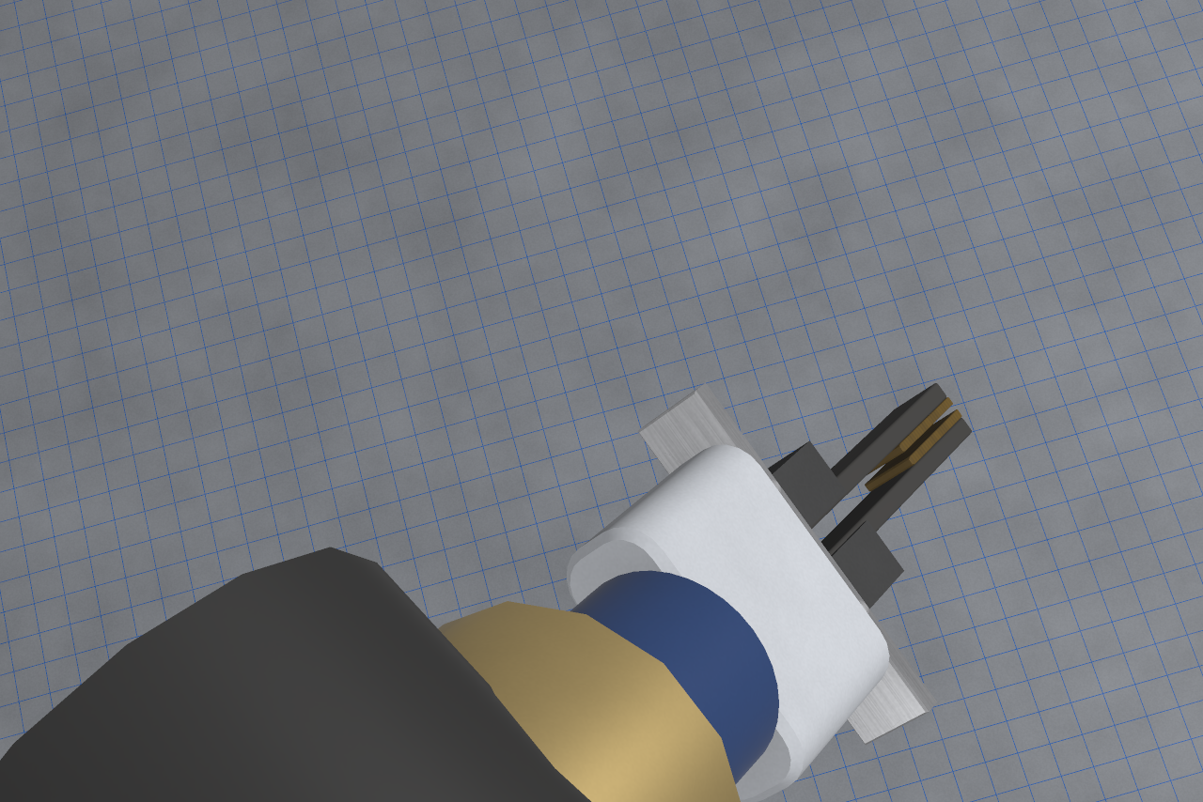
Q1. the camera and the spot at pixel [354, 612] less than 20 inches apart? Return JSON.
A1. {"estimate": true}

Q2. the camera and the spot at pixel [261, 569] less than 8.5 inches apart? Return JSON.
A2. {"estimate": false}

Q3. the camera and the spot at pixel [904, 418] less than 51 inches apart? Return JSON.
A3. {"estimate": true}

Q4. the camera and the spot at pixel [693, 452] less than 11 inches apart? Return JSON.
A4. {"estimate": false}

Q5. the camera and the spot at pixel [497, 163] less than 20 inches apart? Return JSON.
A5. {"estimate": false}

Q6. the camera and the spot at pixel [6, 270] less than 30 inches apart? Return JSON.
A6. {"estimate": false}

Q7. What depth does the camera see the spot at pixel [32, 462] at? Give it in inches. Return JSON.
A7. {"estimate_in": 38.6}

